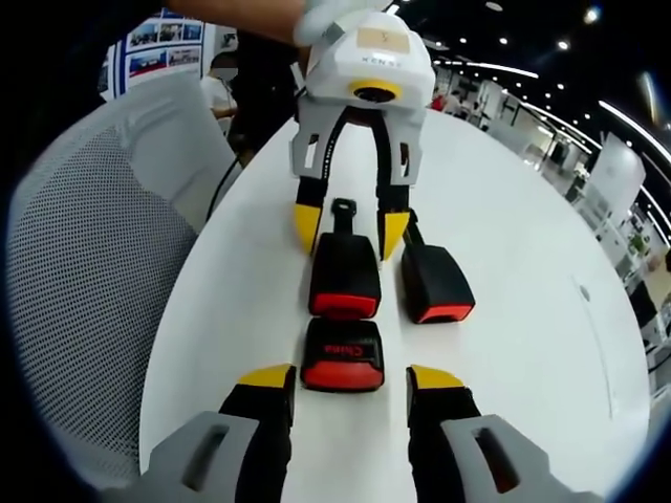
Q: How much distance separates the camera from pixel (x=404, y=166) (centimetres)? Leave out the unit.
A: 16.7
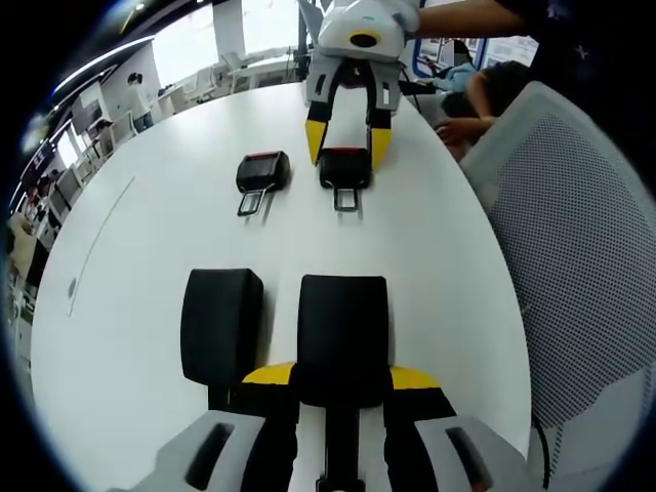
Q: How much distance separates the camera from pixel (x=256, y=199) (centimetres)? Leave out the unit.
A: 19.5
